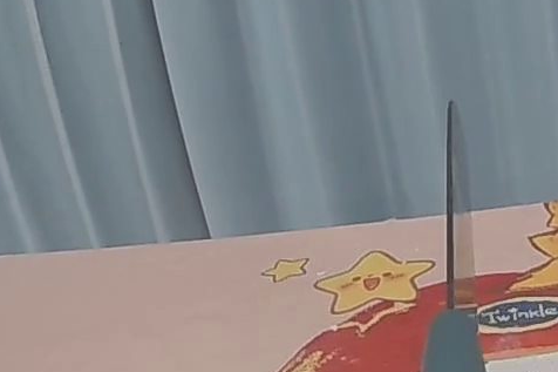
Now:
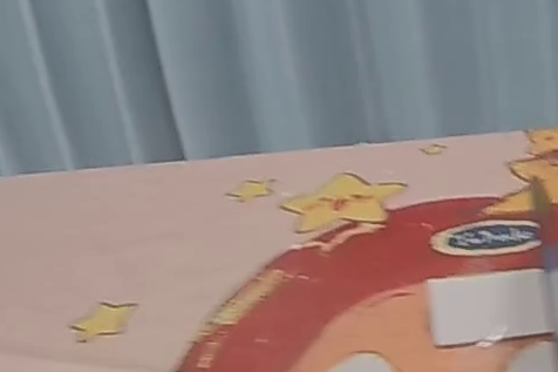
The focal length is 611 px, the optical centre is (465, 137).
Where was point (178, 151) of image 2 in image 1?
[203, 226]
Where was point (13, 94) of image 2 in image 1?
[36, 166]
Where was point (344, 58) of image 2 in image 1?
[361, 127]
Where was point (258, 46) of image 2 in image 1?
[277, 118]
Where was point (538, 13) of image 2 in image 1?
[549, 77]
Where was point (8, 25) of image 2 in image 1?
[31, 98]
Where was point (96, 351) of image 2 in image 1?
out of view
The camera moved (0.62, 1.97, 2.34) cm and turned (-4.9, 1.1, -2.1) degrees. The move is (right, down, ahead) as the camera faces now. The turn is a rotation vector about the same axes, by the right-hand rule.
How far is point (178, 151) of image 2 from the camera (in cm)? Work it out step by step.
Match in image 1: (203, 226)
Lens distortion: too large to triangulate
Depth ≈ 103.9 cm
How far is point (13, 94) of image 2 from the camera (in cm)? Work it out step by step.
Match in image 1: (36, 166)
Lens distortion: too large to triangulate
Depth ≈ 103.0 cm
